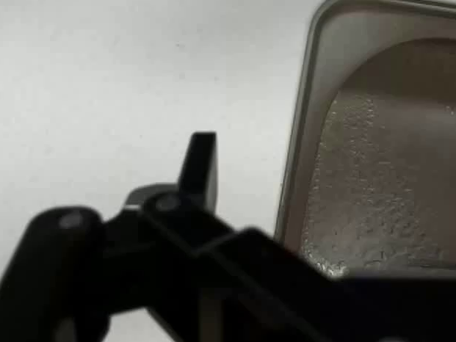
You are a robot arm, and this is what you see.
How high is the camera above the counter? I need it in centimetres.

It's 44.2 cm up.

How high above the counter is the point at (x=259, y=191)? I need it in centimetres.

Its height is 0.0 cm.

